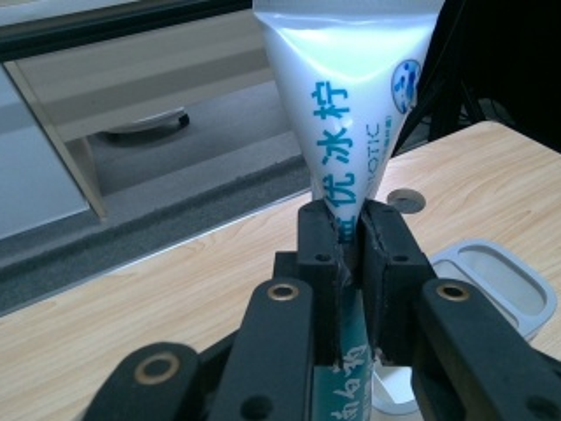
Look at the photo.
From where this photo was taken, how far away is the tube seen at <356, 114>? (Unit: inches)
3
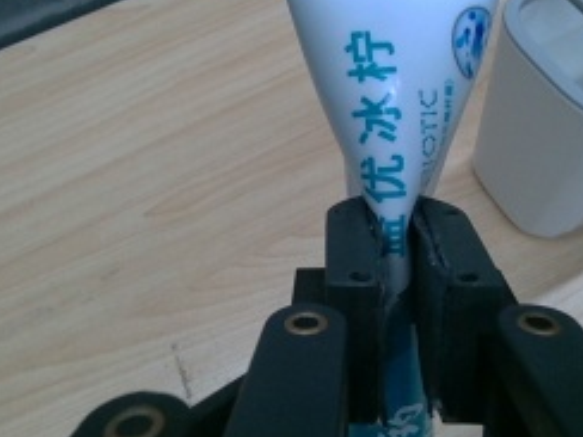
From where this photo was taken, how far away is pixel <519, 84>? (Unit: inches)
8
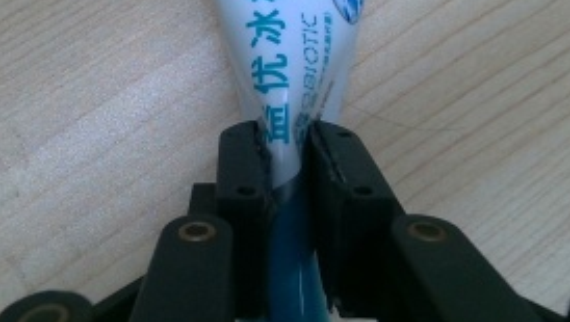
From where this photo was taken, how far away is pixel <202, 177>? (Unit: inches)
5
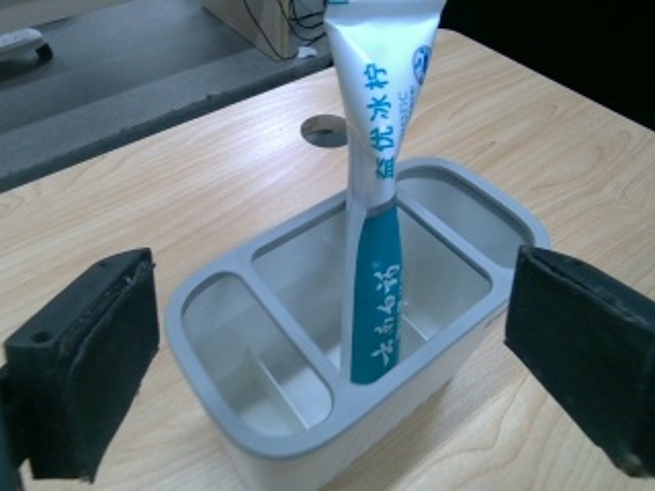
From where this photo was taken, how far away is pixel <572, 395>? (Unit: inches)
3
